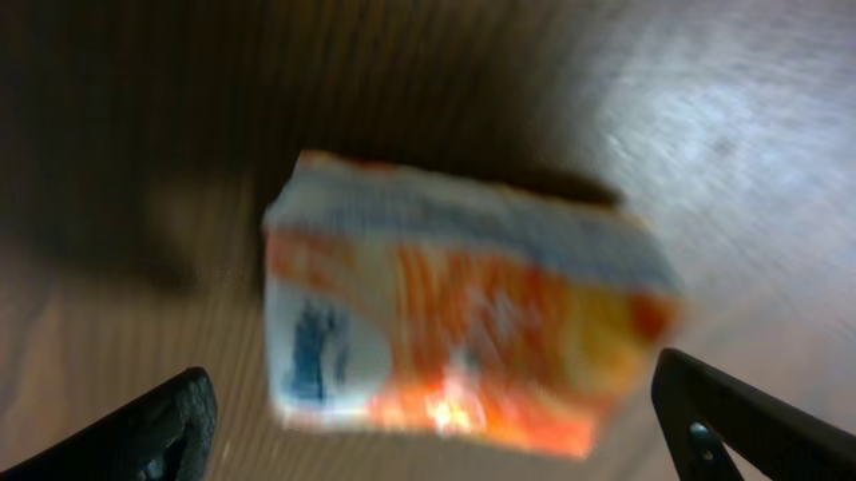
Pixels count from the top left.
Could you work out the full three-part move from my fingertips to the orange-and-white tissue pack (cm)? 1.0 right, 2.7 up, 0.3 back
